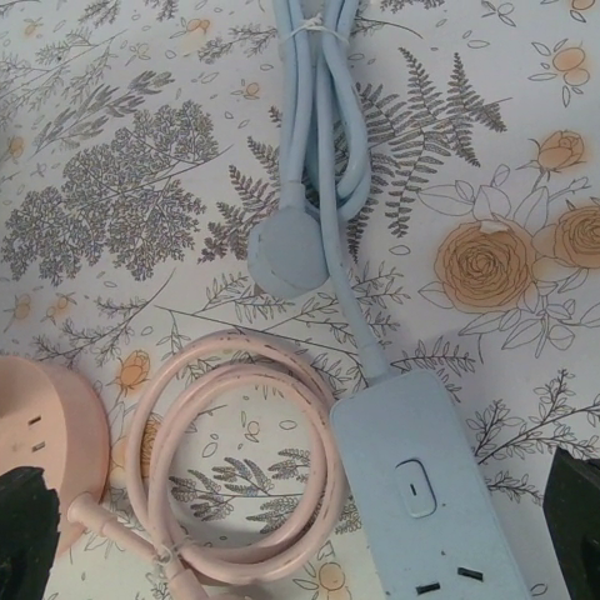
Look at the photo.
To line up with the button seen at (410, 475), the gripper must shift right.
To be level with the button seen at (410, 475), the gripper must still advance 3 inches.
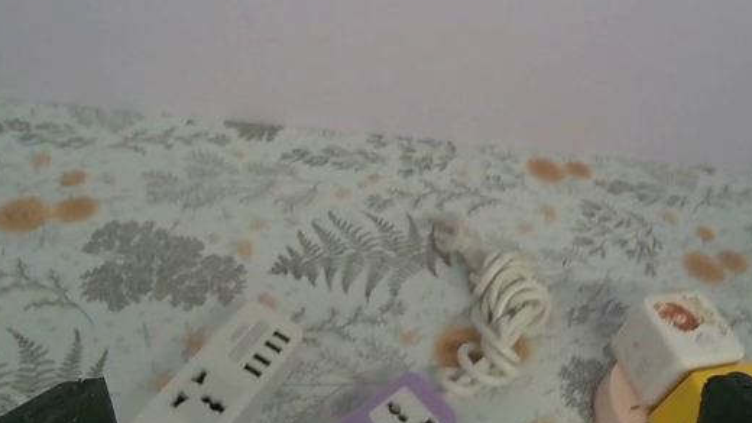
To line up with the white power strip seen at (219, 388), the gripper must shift left.
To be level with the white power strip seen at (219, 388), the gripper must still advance 9 inches.
